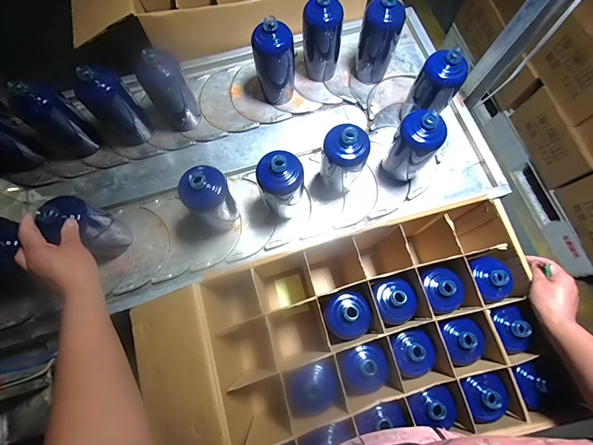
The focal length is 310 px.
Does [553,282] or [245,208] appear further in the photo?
[245,208]

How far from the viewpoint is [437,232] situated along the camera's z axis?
2.172 feet

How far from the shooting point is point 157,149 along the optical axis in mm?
700

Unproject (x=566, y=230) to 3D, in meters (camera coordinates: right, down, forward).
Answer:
(1.106, 0.032, 1.276)

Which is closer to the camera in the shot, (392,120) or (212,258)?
(212,258)

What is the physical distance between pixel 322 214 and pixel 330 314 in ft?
0.71

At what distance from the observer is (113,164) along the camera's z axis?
698 millimetres

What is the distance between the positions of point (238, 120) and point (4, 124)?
1.490ft

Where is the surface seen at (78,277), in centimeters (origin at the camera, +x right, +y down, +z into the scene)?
(-27.6, 6.9, 39.4)

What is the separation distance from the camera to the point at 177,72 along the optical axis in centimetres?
60.1

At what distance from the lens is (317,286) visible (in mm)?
709

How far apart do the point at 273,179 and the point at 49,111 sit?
44.8 cm

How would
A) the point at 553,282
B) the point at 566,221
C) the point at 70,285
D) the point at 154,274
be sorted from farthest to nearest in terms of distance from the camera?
the point at 566,221, the point at 154,274, the point at 553,282, the point at 70,285

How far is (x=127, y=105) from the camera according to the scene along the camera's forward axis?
0.62 meters

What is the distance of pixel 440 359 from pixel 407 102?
0.54 metres

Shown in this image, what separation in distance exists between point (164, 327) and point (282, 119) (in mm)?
503

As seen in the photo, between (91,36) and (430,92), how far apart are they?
2.417 ft

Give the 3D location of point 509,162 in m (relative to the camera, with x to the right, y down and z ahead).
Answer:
(1.001, -0.283, 1.462)

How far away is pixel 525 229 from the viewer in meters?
1.40

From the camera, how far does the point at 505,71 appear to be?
702mm

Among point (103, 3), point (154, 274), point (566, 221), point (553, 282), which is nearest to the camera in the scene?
point (553, 282)

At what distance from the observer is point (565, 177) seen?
48.10 inches
